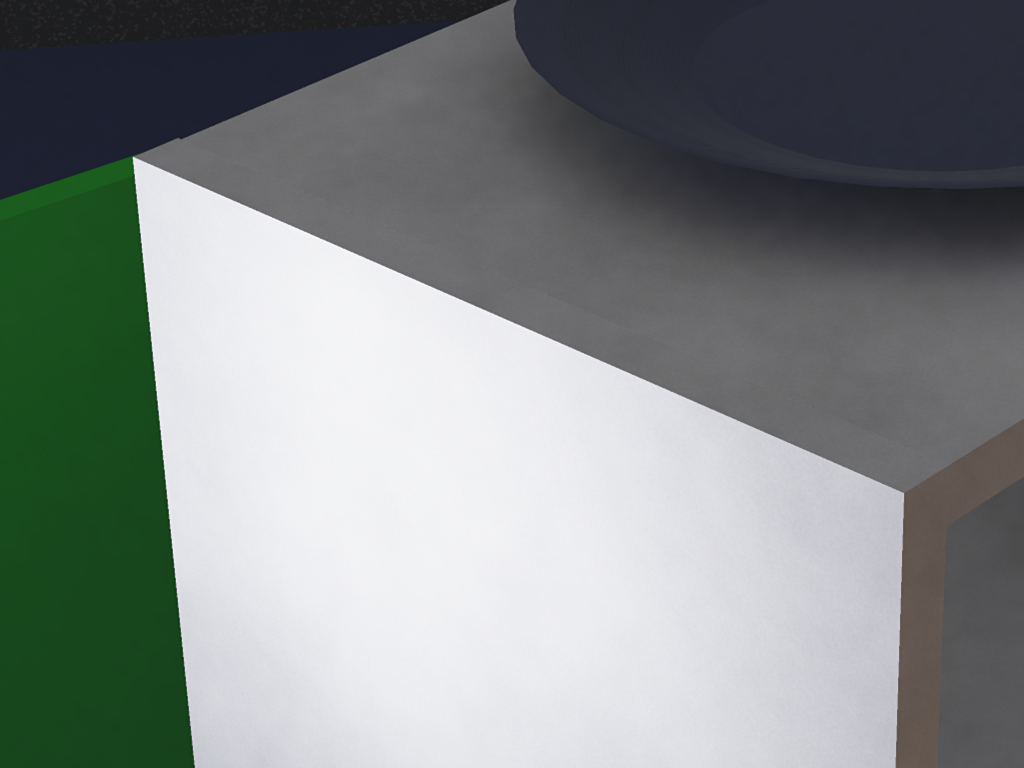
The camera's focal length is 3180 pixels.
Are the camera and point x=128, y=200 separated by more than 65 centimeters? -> yes
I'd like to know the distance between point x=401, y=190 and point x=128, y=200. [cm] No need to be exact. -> 73 centimeters
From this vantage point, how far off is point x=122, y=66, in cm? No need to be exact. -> 376 centimeters
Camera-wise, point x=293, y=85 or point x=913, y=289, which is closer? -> point x=913, y=289
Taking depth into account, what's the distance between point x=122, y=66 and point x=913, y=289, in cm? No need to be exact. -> 304 centimeters
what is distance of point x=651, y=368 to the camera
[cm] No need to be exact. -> 76 centimeters
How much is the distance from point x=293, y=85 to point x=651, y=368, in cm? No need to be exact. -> 296 centimeters
